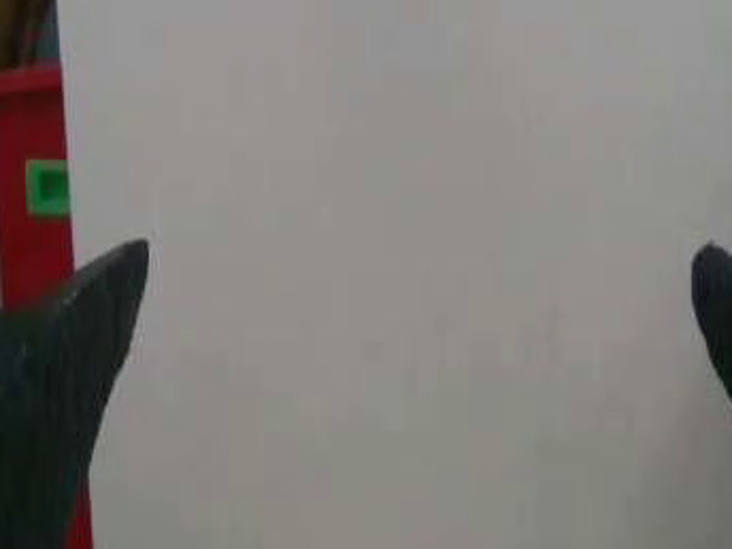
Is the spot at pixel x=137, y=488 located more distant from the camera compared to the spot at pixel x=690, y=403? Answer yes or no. yes
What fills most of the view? A plain, pale grey or off-white flat surface fills most of the view.
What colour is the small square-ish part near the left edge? It is green.
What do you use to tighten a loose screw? A screwdriver
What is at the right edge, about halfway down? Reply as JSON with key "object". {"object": "gripper finger"}
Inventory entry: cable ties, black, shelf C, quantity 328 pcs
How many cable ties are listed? 328 pcs
